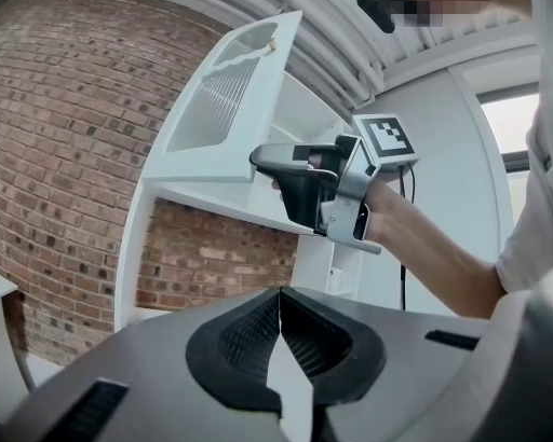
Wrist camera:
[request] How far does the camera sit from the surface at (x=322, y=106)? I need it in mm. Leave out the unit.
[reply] 709
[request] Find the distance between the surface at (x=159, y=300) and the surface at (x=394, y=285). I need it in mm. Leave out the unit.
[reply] 1259
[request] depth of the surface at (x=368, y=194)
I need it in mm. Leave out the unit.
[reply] 167
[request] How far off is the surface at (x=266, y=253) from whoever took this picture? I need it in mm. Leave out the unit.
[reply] 866
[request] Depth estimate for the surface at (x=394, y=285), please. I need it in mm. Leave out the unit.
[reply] 855
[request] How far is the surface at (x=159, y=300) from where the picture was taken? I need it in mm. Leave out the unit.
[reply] 574
